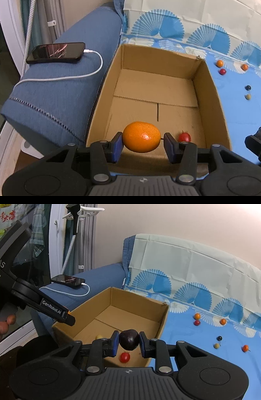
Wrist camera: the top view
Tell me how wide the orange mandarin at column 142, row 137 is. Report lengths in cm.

3.7

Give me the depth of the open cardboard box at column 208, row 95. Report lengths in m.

0.382

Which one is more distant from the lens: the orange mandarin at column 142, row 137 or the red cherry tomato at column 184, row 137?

red cherry tomato

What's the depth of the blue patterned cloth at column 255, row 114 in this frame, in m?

0.482

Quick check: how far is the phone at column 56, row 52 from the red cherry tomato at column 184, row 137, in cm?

38.3

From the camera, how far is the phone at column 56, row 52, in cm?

29.8

